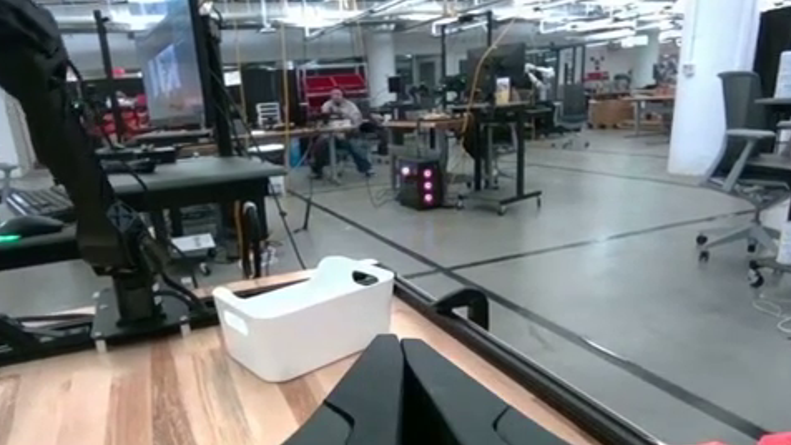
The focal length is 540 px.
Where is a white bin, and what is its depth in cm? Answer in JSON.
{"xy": [293, 329], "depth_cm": 57.3}
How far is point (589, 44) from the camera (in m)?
5.74
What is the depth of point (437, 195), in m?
5.23
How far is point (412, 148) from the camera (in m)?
5.49
